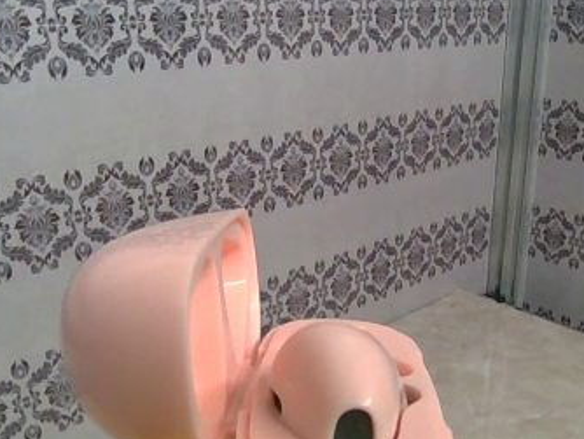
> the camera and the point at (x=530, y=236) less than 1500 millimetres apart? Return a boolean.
true
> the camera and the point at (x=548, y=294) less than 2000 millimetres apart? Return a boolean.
true
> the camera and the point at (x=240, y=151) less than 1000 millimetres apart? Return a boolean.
true
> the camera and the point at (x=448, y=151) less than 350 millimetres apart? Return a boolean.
false
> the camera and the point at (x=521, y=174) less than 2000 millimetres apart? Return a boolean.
true
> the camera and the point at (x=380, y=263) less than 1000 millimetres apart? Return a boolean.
true
